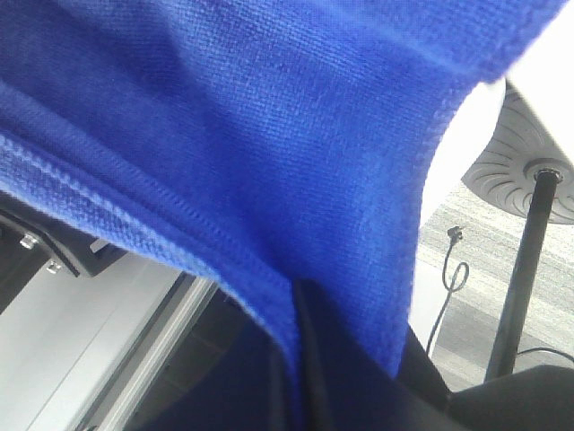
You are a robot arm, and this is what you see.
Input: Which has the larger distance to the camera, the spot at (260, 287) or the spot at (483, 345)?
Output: the spot at (483, 345)
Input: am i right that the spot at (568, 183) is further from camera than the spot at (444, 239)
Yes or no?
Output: no
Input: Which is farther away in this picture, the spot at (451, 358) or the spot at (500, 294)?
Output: the spot at (451, 358)
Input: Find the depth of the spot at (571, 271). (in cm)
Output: 120 cm
